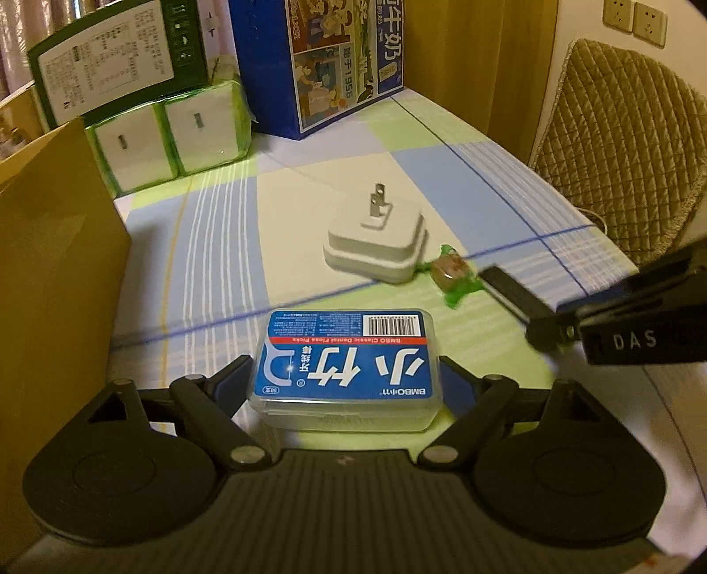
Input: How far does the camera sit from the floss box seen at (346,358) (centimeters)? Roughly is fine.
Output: The camera sees the floss box seen at (346,358) at a depth of 14 cm.
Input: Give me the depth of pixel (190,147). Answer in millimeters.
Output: Relative to the camera, pixel (190,147) sits at a depth of 311 mm.
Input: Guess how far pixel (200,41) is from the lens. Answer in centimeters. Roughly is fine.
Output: Pixel (200,41) is at a depth of 24 cm.
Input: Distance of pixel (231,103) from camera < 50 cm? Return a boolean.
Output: True
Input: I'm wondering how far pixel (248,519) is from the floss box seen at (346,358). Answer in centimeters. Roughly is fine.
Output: The segment joining the floss box seen at (346,358) and pixel (248,519) has a length of 10 cm.
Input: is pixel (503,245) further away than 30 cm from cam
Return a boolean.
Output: False
